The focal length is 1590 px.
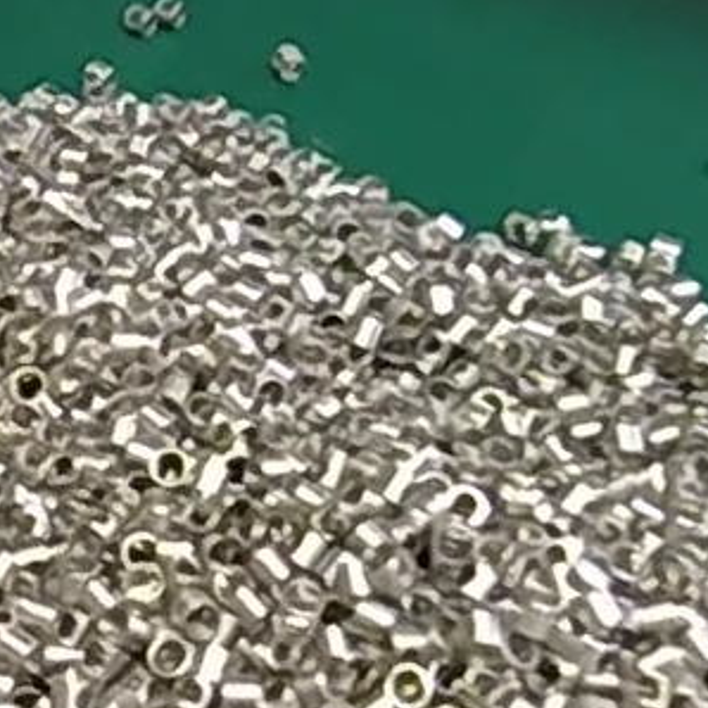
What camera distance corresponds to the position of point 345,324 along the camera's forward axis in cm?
45.7

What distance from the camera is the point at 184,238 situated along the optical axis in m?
0.478

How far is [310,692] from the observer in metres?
0.365

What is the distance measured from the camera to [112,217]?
476 mm

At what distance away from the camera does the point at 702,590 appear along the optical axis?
0.393m

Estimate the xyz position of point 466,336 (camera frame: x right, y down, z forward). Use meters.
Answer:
(0.032, -0.005, 0.458)

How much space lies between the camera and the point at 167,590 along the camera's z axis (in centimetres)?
38.3

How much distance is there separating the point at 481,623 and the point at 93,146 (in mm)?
216

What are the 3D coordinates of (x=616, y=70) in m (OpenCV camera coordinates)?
(0.097, -0.106, 0.601)

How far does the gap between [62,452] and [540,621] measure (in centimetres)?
12.6

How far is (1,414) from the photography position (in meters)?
0.418

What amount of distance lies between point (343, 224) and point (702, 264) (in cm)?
12.4

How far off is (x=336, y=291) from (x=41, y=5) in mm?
200

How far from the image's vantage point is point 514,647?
1.216ft

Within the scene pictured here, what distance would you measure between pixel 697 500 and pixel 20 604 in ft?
0.567

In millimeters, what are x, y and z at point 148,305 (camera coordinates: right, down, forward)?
(-57, -13, 442)

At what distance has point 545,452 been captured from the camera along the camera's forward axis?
0.434 m

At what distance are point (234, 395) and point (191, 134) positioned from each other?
128 mm
